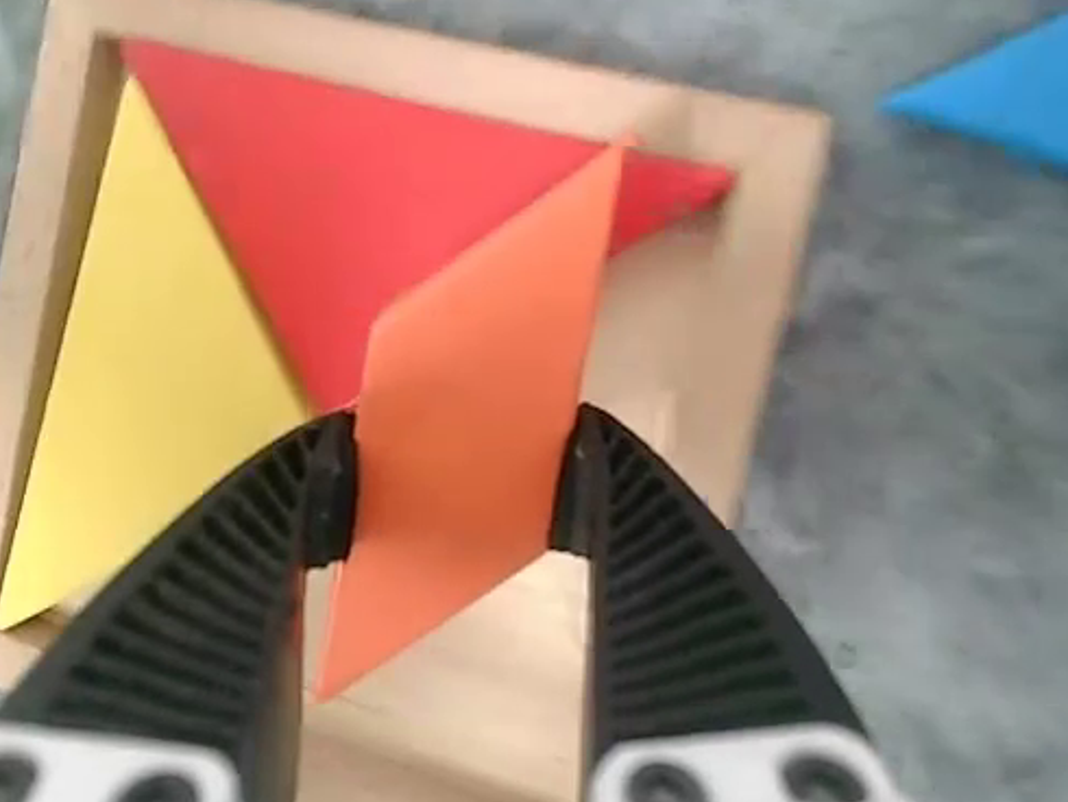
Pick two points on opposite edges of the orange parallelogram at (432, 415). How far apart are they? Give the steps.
Physical size: about 2.5 cm
Edge pixels: (355, 400), (565, 442)
Size in the image = sqrt((565 - 355)^2 + (442 - 400)^2) = 214 px
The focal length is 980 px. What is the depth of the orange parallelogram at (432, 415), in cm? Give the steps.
Depth = focal length * physical size / size in the image = 980 * 2.5 / 214 = 11.4 cm
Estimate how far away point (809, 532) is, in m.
0.140
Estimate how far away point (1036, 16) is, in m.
0.130
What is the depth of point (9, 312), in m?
0.165
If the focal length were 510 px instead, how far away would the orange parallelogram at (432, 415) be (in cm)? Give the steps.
Depth = focal length * physical size / size in the image = 510 * 2.5 / 214 = 6.0 cm
